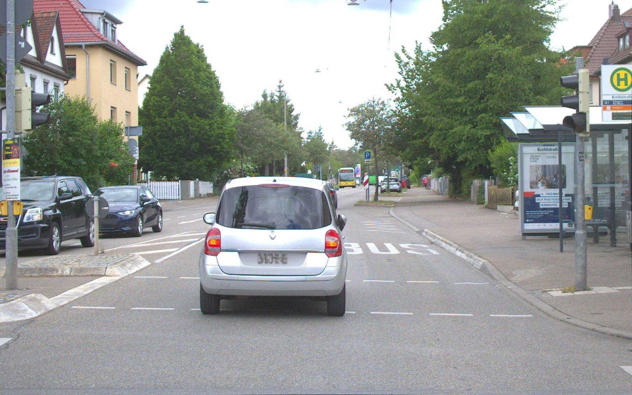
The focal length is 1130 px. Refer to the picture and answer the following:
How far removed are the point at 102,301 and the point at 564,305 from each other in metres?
5.81

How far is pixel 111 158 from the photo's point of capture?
52.3 m

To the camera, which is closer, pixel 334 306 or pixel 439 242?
pixel 334 306

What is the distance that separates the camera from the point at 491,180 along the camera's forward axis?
54313 millimetres

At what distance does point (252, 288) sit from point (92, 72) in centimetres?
5560

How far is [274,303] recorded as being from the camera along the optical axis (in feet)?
41.2

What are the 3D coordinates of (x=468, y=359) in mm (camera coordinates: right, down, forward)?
(1386, 1477, 10123)

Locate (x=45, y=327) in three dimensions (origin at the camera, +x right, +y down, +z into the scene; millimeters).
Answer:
(-2770, 1378, 11663)

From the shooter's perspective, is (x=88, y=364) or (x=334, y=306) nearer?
(x=88, y=364)

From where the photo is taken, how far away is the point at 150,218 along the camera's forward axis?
31291mm

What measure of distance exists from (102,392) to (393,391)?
2.18 metres

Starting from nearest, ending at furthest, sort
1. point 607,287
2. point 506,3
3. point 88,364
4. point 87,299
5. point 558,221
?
point 88,364 → point 87,299 → point 607,287 → point 558,221 → point 506,3

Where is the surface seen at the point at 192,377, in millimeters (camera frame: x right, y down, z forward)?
(-970, 1455, 8999)

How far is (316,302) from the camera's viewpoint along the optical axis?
1193cm

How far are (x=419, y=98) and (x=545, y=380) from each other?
4974 centimetres

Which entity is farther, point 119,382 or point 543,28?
point 543,28

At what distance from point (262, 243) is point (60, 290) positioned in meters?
4.53

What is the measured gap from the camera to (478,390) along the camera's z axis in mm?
8617

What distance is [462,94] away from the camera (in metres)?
57.4

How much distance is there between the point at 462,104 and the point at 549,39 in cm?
533

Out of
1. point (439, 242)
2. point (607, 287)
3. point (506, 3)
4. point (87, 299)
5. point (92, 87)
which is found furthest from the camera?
point (92, 87)

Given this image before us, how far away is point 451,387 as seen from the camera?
8.66 metres

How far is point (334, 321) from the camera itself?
12.4 m
